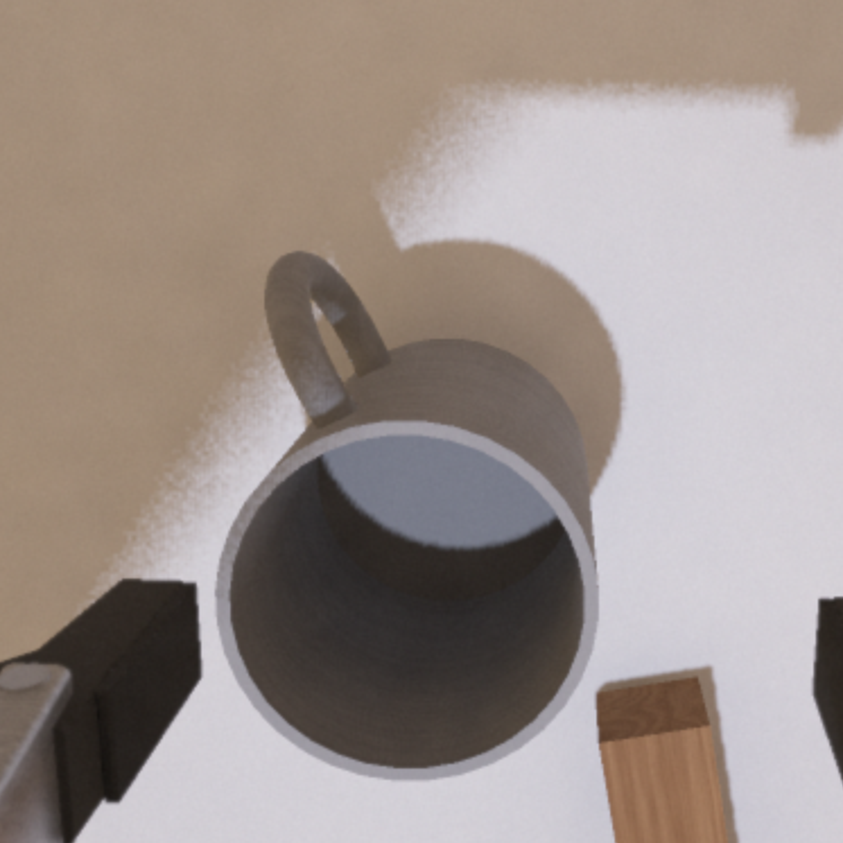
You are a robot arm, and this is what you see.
Along the tool axis, the block sits beyond the tool tip by 14.9 centimeters.
The planar move that aligns the end effector with the block is 2.9 centimeters right and 12.3 centimeters down.
The sideways correction needed to align the end effector with the spot at pixel (459, 204) is 2.8 centimeters left.
The gripper's vertical error to the spot at pixel (459, 204), expressed in its own frame, is 3.1 centimeters up.
The straight-line distance between the gripper tips and the mug is 19.1 centimeters.
In the eye-in-hand camera, the up/down gap between the gripper's aim and the spot at pixel (154, 184) is 3.7 centimeters up.
Lining my fingers up with the spot at pixel (154, 184) takes a sideways move of 11.2 centimeters left.
